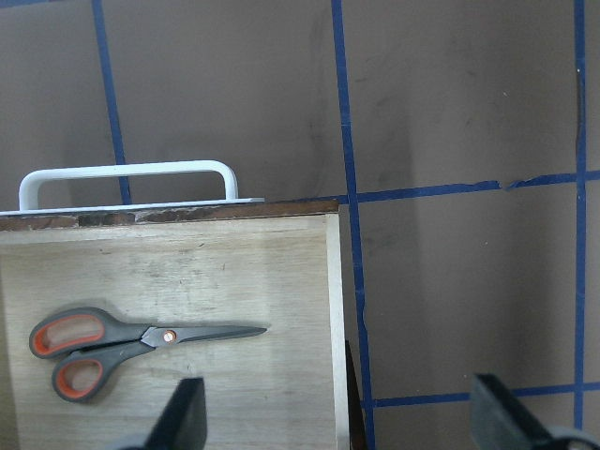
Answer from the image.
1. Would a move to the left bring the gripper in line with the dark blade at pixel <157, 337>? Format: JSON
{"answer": true}
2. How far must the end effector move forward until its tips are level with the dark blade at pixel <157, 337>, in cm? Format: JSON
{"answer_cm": 20.2}
